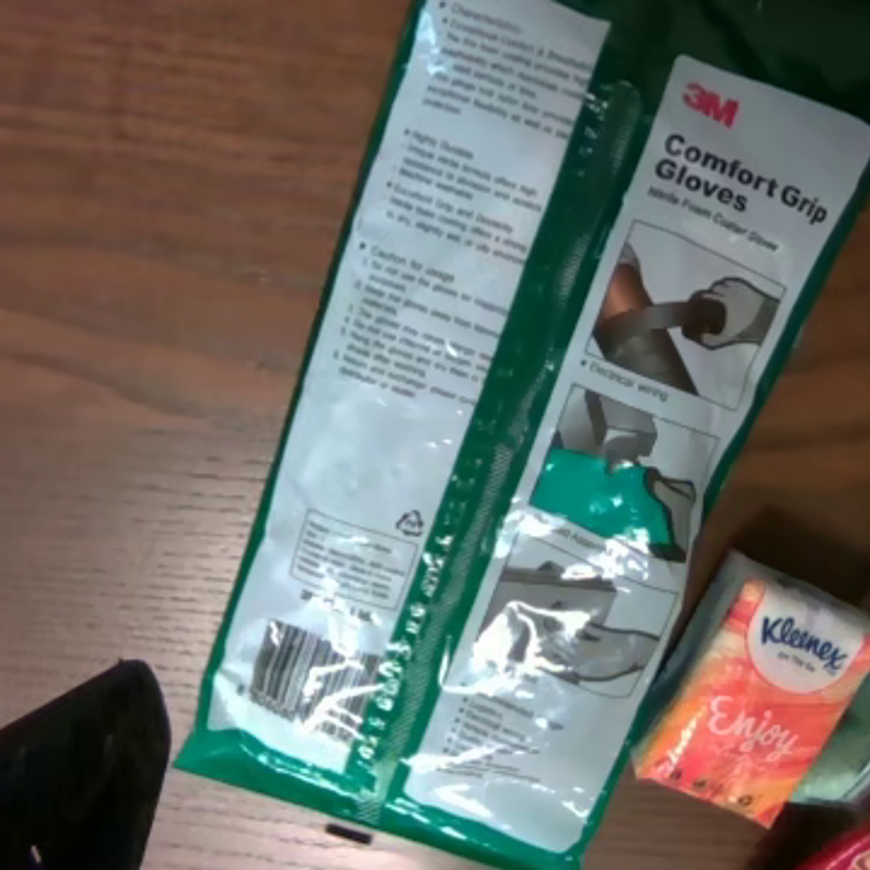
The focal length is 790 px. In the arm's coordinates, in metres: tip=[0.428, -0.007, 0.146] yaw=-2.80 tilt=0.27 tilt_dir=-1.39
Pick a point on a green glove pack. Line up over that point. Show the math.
Green glove pack: at (501, 436)
Spot straight below the gripper: (525, 475)
Offset right in the image ≈ -0.007 m
Offset up in the image ≈ 0.012 m
Image right, in the arm's axes = (cos(yaw), sin(yaw)) = (cos(-2.80), sin(-2.80)) = (-0.942, -0.335)
Image up, in the arm's axes = (-sin(yaw), cos(yaw)) = (0.335, -0.942)
Move = offset right · image right + offset up · image up = -0.007 · (-0.942, -0.335) + 0.012 · (0.335, -0.942) = (0.011, -0.009) m
Goal = tip + move = (0.428, -0.007) + (0.011, -0.009) = (0.439, -0.016) m
Length of the move = √(0.011² + (-0.009)²) = 0.014 m
Lined up before moving (within 0.02 m)? 0.014 < 0.02, so yes
